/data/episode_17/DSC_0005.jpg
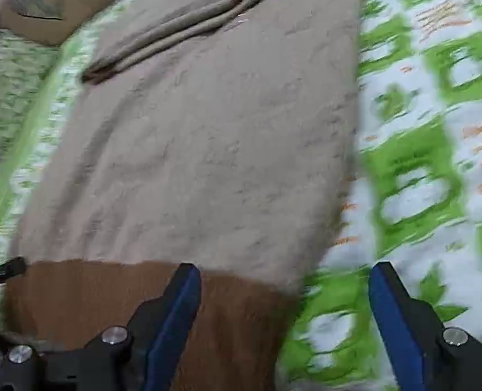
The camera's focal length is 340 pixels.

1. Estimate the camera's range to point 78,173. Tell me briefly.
About 32.7 centimetres.
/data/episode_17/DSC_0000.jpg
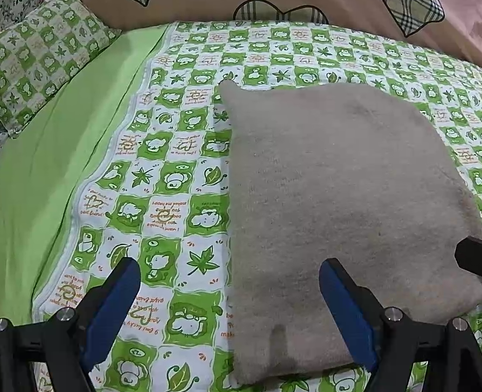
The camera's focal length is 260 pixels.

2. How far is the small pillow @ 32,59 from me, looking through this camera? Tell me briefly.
It's 31.3 centimetres away.
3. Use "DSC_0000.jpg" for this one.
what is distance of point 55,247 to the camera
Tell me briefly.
Approximately 21.5 centimetres.
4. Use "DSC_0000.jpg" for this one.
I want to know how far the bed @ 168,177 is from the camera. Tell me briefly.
That's 27.0 centimetres.
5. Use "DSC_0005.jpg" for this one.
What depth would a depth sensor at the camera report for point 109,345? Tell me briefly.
Looks like 7.3 centimetres.
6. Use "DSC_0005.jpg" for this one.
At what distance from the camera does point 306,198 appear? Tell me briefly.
It's roughly 15.3 centimetres from the lens.
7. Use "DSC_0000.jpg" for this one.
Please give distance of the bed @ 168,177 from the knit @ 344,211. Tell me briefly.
Roughly 18.1 centimetres.
